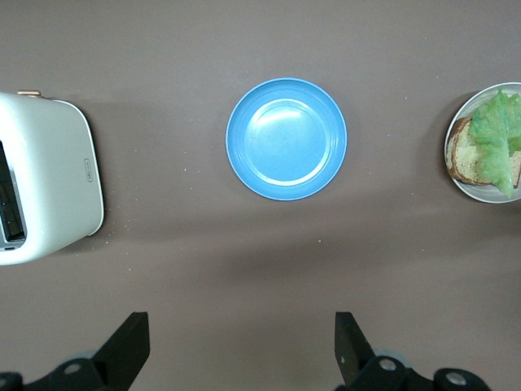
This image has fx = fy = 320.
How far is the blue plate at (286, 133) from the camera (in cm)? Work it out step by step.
Physical size ≈ 19.9 cm
Edges: (286, 78), (286, 199)
Apparent size = 199 − 78 = 121 px
Depth = focal length × physical size ÷ apparent size = 320 × 19.9 ÷ 121 = 52.6 cm
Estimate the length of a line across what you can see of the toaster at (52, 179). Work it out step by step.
Physical size ≈ 22.4 cm
Edges: (52, 99), (52, 252)
Apparent size = 252 − 99 = 153 px
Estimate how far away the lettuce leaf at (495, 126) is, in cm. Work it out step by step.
Physical size ≈ 14.0 cm
Edges: (495, 95), (495, 185)
Apparent size = 185 − 95 = 90 px
Depth = focal length × physical size ÷ apparent size = 320 × 14.0 ÷ 90 = 49.8 cm
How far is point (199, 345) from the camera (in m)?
0.610
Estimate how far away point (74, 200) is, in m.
0.464
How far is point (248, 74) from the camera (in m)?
0.522
